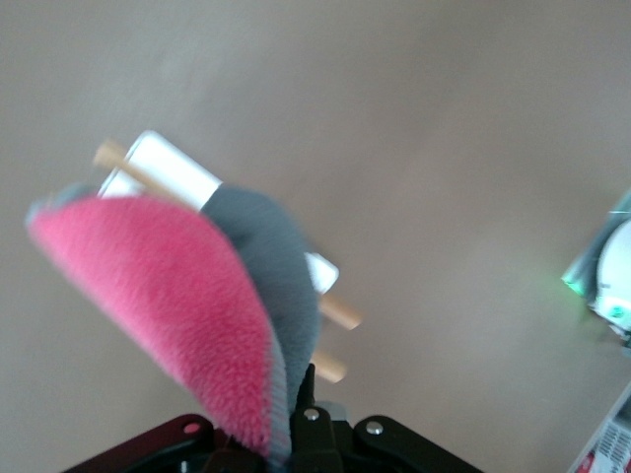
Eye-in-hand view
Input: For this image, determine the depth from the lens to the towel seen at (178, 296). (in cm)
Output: around 13.5 cm
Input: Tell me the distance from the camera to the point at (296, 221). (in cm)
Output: around 40.1 cm
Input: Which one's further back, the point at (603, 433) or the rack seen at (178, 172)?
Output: the point at (603, 433)
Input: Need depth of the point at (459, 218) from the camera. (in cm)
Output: around 45.5 cm
